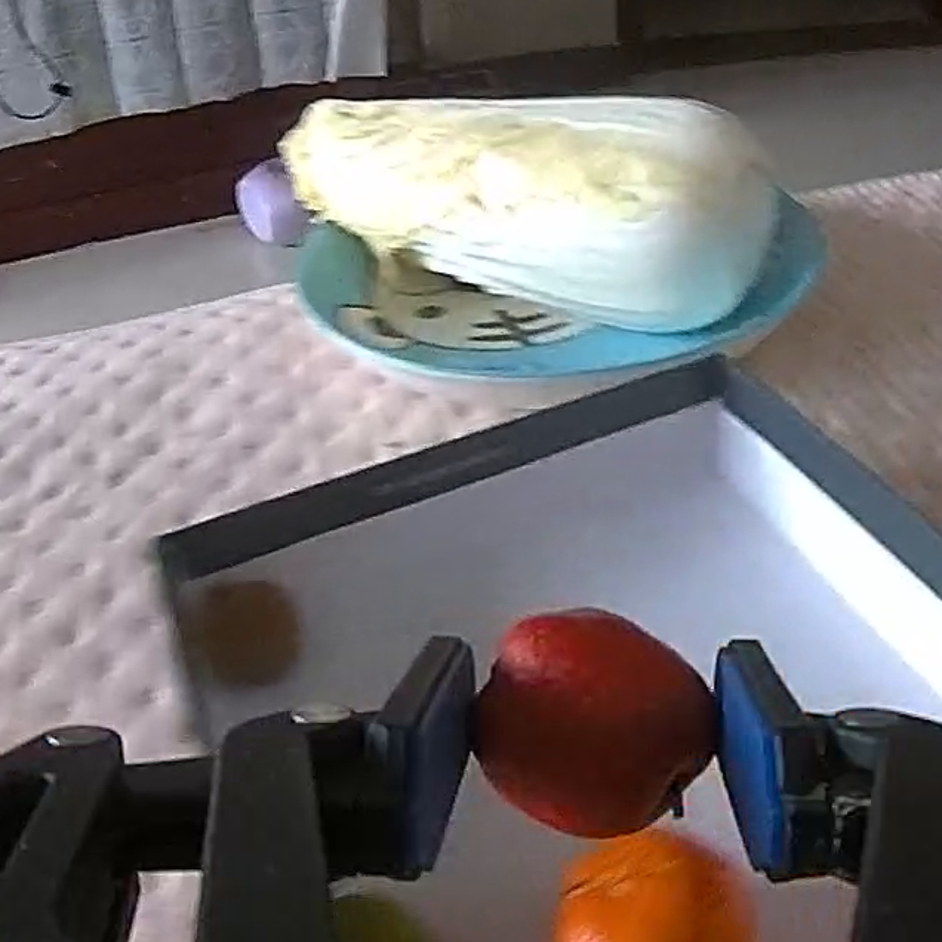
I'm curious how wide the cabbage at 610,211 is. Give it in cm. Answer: Roughly 7 cm.
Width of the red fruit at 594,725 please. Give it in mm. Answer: 30 mm
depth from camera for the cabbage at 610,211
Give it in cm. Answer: Looks like 37 cm.
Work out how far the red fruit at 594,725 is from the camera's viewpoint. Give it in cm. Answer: Roughly 14 cm.
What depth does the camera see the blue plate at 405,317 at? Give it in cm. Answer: Roughly 43 cm.
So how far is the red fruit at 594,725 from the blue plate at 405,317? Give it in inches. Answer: roughly 12 in
